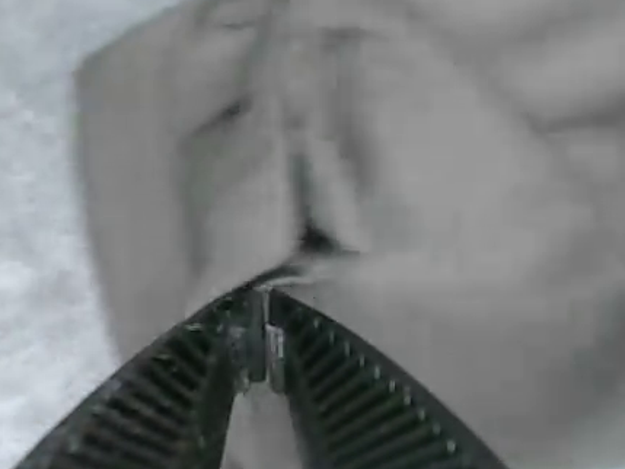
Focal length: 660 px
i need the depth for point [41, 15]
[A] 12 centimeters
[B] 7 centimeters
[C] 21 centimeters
A
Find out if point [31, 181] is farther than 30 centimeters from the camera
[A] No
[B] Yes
A
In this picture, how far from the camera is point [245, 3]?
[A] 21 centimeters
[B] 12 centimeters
B
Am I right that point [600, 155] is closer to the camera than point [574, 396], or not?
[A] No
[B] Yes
B
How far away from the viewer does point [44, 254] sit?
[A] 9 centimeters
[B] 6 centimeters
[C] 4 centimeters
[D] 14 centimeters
D
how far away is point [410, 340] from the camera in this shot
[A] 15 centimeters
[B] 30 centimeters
A
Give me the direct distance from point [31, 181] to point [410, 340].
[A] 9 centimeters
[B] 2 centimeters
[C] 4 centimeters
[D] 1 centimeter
A
